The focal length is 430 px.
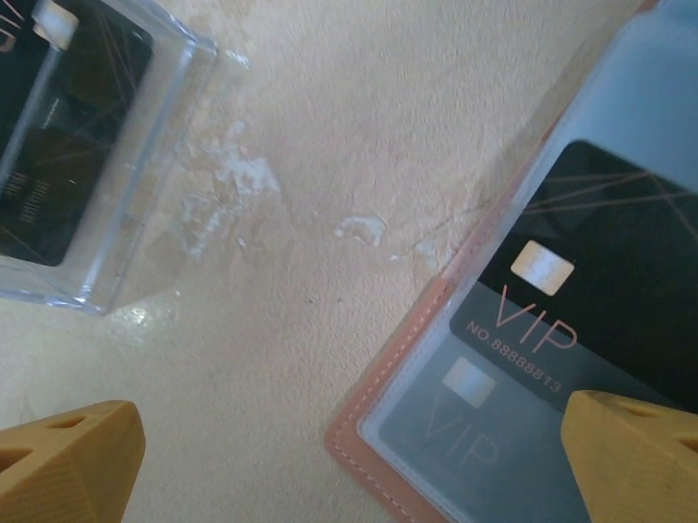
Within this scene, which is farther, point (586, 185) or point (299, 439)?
point (299, 439)

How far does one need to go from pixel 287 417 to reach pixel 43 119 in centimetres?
12.0

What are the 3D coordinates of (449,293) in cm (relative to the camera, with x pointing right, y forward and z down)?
(2.9, 11.7, 1.0)

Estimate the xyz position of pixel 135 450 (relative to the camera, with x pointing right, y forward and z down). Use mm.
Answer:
(-46, 93, 42)

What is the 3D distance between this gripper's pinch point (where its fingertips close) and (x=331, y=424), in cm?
3.2

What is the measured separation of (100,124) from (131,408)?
0.336ft

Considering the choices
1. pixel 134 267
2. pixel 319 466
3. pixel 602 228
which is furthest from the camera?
pixel 134 267

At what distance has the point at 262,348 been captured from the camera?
5.20 inches

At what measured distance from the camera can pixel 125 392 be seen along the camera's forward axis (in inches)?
5.73

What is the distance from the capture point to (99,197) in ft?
0.512

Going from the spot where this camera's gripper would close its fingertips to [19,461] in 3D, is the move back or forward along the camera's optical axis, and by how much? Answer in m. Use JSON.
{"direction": "back", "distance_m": 0.026}

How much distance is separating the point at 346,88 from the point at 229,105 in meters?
0.043

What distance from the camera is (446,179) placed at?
12.1 centimetres

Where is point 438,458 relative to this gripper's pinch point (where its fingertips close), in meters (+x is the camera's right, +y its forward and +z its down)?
(0.023, 0.013, 0.016)

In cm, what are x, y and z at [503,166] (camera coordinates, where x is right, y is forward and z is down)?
(4.4, 11.7, -2.6)

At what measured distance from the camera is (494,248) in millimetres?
109

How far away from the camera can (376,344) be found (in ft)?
0.398

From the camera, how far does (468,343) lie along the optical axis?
4.18 inches

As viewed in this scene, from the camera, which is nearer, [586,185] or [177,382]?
[586,185]

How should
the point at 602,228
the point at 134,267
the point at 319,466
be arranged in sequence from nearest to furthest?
the point at 602,228
the point at 319,466
the point at 134,267

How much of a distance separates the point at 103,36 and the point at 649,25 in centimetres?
15.9

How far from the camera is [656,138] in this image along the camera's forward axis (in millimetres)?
96

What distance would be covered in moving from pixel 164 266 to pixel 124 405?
6.7cm

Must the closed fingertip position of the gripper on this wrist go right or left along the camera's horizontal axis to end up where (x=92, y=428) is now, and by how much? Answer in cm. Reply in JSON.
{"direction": "left", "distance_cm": 4.8}

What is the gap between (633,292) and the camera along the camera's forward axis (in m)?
0.094

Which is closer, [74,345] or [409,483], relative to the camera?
[409,483]
